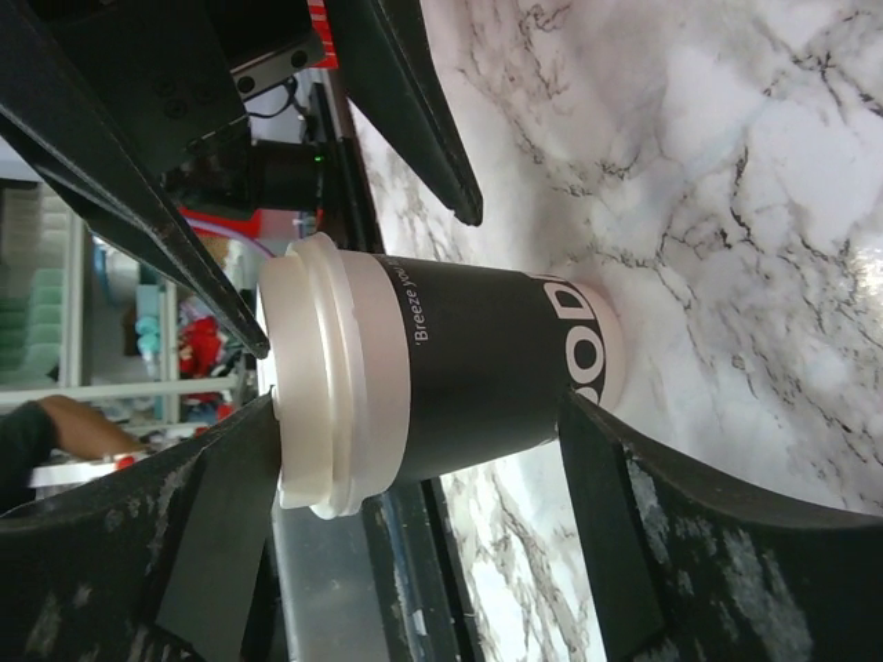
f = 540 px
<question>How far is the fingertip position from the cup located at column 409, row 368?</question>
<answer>1.3 centimeters.</answer>
